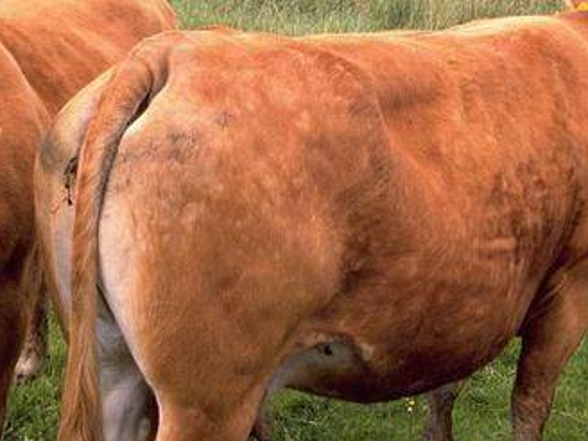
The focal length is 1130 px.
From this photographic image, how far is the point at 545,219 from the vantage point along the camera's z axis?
3606mm

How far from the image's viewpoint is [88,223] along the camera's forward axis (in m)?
2.72

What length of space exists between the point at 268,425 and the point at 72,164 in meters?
1.96

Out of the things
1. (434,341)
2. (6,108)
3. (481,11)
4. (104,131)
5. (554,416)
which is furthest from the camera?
(481,11)

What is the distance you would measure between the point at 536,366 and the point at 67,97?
2121 millimetres

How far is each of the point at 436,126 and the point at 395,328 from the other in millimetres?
619

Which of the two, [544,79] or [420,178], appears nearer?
[420,178]

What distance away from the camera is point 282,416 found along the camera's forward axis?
4.80 m

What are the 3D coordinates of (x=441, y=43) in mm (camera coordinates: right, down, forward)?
(483, -577, 3705)

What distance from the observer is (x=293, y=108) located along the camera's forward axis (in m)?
2.91

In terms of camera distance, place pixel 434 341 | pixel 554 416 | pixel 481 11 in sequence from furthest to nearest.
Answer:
1. pixel 481 11
2. pixel 554 416
3. pixel 434 341

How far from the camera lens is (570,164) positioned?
3.72 meters

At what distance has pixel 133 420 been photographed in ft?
10.3

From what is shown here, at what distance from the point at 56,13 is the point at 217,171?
2.68m

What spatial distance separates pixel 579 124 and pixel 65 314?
185 centimetres

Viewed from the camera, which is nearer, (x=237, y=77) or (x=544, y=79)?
(x=237, y=77)

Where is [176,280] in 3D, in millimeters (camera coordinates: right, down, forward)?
(-280, 143, 2686)

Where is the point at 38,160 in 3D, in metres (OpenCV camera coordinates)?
(-0.70, -0.17, 3.09)

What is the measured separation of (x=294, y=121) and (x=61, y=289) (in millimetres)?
791

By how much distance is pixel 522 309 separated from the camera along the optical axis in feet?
12.1

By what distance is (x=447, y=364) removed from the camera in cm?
338

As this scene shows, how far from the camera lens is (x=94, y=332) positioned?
279 cm

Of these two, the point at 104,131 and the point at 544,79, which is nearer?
the point at 104,131
